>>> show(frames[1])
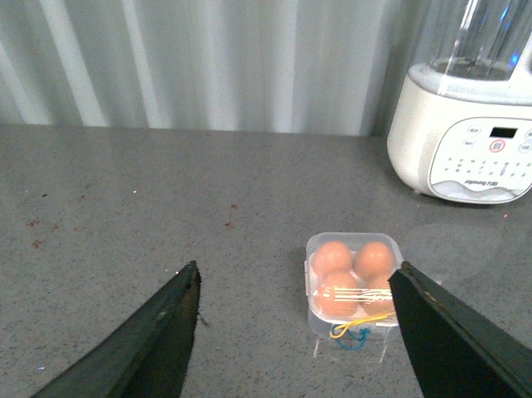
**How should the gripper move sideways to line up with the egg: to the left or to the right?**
Right.

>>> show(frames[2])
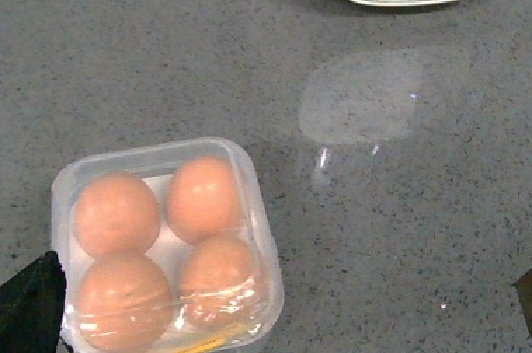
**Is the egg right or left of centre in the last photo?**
Left.

